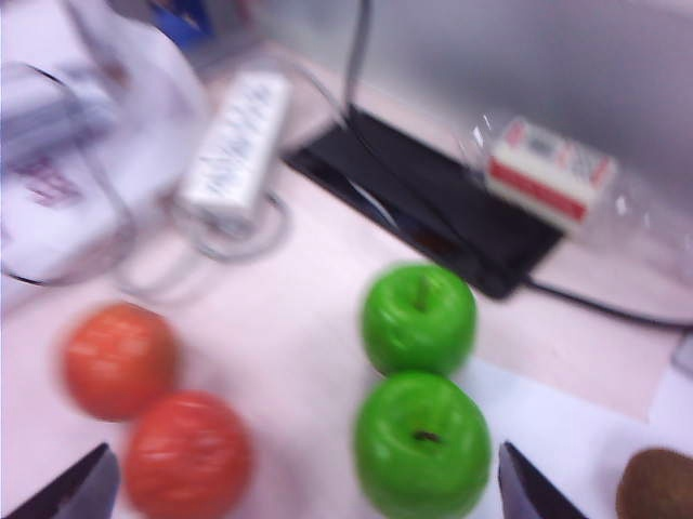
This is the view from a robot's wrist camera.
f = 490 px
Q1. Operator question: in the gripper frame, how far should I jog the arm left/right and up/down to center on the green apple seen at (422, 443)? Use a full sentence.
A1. The alignment correction needed for the green apple seen at (422, 443) in the gripper's own frame is 0.043 m right and 0.132 m down.

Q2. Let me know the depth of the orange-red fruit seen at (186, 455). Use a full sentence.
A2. The camera sees the orange-red fruit seen at (186, 455) at a depth of 0.258 m.

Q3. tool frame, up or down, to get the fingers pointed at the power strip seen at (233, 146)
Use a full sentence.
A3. For pointing at the power strip seen at (233, 146), the required vertical shift in gripper coordinates is down.

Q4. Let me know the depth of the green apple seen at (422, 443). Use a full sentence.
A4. The camera sees the green apple seen at (422, 443) at a depth of 0.253 m.

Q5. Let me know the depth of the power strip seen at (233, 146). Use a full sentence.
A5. The camera sees the power strip seen at (233, 146) at a depth of 0.454 m.

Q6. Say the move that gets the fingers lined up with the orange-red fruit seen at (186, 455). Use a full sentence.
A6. The planar move that aligns the end effector with the orange-red fruit seen at (186, 455) is 0.080 m left and 0.141 m down.

